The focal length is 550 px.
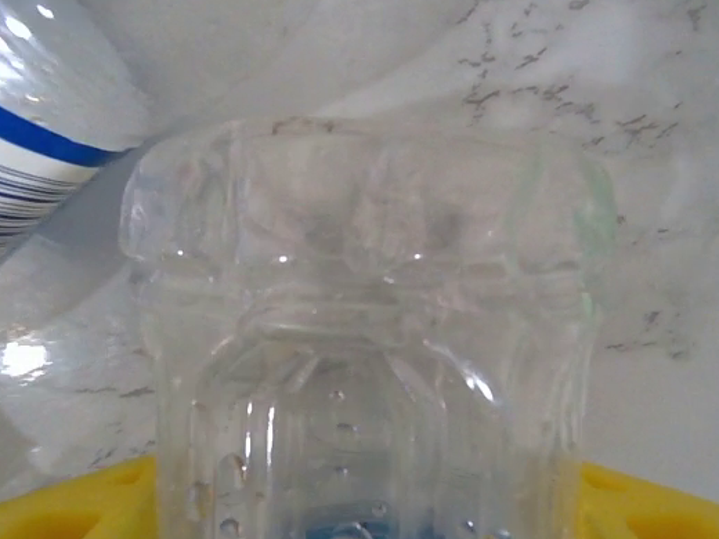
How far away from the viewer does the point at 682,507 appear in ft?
0.231

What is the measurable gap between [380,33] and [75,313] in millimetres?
83

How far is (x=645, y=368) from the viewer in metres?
0.113

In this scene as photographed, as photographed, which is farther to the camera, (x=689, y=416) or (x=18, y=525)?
(x=689, y=416)

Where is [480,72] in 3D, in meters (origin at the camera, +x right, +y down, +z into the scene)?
(0.024, -0.039, 0.107)

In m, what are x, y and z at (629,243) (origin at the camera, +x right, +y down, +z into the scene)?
(0.055, -0.005, 0.111)

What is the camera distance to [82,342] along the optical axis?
0.112 metres

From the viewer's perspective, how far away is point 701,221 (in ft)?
0.362

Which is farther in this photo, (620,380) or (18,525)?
(620,380)

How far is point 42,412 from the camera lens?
0.113 m

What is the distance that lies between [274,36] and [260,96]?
0.012 m

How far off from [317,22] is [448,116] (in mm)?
31

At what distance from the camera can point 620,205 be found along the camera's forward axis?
0.360 ft

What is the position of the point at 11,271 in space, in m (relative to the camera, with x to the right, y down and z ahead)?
(-0.071, 0.000, 0.110)

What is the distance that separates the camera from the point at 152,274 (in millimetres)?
108

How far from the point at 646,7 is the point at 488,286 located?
6.3 cm

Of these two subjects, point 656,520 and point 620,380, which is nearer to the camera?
point 656,520

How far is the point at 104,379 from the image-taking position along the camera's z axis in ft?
0.369

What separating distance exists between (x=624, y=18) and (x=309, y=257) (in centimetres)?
7.8

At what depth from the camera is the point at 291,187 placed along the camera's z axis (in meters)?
0.106

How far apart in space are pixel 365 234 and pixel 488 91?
0.038 metres
